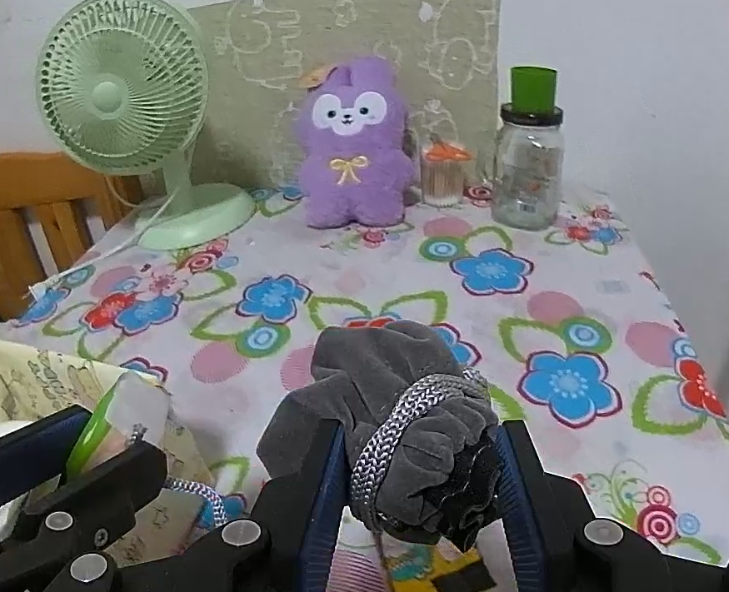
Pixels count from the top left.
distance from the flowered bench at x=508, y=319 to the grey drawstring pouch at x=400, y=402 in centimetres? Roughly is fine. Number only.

35

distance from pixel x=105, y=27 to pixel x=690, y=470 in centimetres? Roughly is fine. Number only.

65

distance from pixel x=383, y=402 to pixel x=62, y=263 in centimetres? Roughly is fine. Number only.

94

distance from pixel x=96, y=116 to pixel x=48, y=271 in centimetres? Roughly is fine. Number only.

57

